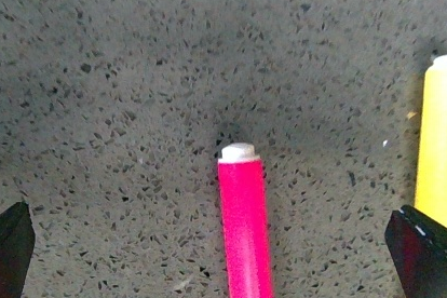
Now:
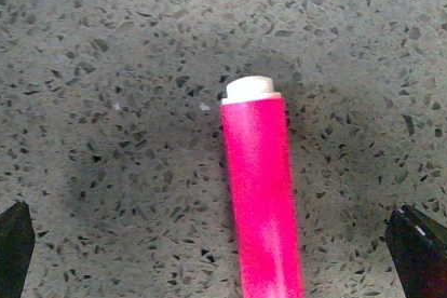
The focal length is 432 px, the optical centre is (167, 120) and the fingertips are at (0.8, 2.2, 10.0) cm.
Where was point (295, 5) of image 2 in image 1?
[271, 90]
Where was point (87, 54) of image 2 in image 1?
[121, 122]
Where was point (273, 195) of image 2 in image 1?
[253, 228]
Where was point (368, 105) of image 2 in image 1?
[323, 163]
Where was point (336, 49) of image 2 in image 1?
[300, 122]
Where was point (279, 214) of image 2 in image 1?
[257, 242]
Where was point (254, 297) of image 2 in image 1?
out of view
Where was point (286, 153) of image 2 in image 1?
[263, 198]
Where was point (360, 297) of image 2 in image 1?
out of view
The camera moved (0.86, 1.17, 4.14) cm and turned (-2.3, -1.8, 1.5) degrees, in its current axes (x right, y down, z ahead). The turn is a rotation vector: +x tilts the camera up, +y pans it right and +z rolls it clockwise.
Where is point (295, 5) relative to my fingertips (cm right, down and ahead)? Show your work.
In image 1: (271, 90)
Lens distortion: small
With the camera's turn undone = (271, 90) rotated by (2.3, 1.8, -1.5) degrees = (285, 69)
Shift in y = 69 − 5 = 64 px
Pixels from centre = 69 − 120 = -51 px
Depth = (focal length × move down − pixels from centre × move ahead) ÷ shift = (432 × 1.17 − (-51) × 4.14) ÷ 64 = (505.44 − (-211.14)) ÷ 64 = 716.58 ÷ 64 = 11.2 cm
Right of the camera = (x − centre x) × depth ÷ focal length = (295 − 167) × 11.2 ÷ 432 = 3.3 cm
Down from the camera = (y − centre y) × depth ÷ focal length = (5 − 120) × 11.2 ÷ 432 = -3.0 cm
From the fingertips = (right, down, depth) − fingertips = (3.3, -3.0, 11.2) − (0.8, 2.2, 10.0) = (2.5, -5.2, 1.2) cm
Between the fingers? no
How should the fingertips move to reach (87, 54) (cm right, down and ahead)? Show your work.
In image 1: (121, 122)
Lens distortion: small
With the camera's turn undone = (121, 122) rotated by (2.3, 1.8, -1.5) degrees = (135, 106)
Shift in y = 106 − 54 = 52 px
Pixels from centre = 106 − 120 = -14 px
Depth = (focal length × move down − pixels from centre × move ahead) ÷ shift = (432 × 1.17 − (-14) × 4.14) ÷ 52 = (505.44 − (-57.96)) ÷ 52 = 563.4 ÷ 52 = 10.8 cm
Right of the camera = (x − centre x) × depth ÷ focal length = (87 − 167) × 10.8 ÷ 432 = -2.0 cm
Down from the camera = (y − centre y) × depth ÷ focal length = (54 − 120) × 10.8 ÷ 432 = -1.7 cm
From the fingertips = (right, down, depth) − fingertips = (-2.0, -1.7, 10.8) − (0.8, 2.2, 10.0) = (-2.8, -3.9, 0.8) cm
Between the fingers? no
